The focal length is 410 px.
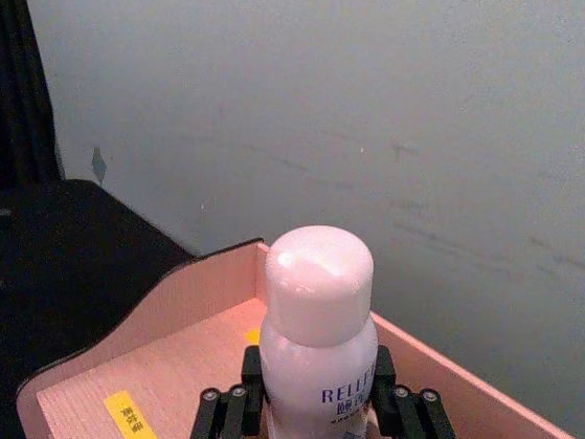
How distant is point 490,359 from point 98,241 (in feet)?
1.74

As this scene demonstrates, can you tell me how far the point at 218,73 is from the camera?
1.450 ft

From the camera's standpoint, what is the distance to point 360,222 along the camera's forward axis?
1.174ft

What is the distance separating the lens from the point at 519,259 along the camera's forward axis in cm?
26.8

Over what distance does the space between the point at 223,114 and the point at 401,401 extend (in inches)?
15.13

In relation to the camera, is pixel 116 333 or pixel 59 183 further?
pixel 59 183

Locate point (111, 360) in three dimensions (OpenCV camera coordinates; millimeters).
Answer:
(-125, 98, 282)

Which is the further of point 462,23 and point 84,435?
point 462,23

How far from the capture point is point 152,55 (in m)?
0.53

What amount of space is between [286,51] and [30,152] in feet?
2.44

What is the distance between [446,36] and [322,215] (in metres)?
0.18

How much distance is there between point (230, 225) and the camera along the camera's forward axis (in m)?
0.51

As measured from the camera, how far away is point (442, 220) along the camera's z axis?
0.30m

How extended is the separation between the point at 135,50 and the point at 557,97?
50.7cm

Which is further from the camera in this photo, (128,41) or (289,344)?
(128,41)

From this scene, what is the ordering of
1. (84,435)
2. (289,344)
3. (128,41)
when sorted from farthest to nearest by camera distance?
1. (128,41)
2. (84,435)
3. (289,344)

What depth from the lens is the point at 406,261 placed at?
334 mm

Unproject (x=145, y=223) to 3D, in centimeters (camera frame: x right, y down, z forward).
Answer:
(-23.4, 0.7, 66.0)

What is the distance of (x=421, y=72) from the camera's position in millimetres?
282

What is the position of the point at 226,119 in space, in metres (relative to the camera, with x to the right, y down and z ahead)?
(-0.072, -0.108, 0.454)

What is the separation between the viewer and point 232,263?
12.86 inches

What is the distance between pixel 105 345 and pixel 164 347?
1.60 inches

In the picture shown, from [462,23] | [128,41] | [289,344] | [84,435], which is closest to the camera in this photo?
[289,344]
